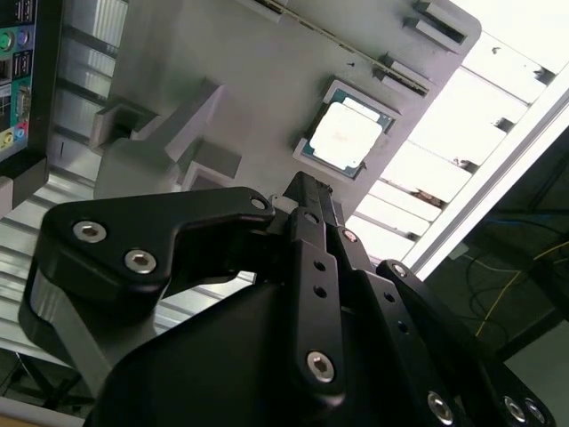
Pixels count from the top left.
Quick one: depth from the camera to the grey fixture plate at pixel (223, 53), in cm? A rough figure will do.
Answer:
25 centimeters from the camera.
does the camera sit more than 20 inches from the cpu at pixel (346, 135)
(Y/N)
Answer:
N
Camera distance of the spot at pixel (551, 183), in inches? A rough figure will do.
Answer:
Around 45 inches.
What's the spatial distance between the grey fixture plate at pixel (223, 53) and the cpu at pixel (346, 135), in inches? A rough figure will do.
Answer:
Close to 4 inches.
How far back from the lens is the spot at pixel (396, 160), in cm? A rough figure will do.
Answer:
I'd estimate 29 centimeters.
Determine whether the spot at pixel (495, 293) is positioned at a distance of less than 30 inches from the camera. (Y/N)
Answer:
N
